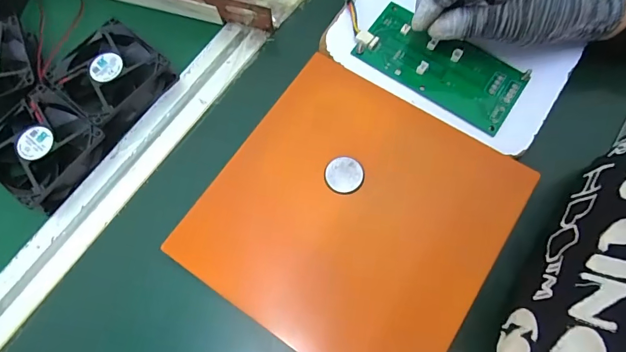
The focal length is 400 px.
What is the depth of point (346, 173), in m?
0.299
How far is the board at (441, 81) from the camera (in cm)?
33.3
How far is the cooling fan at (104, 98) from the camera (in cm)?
35.2
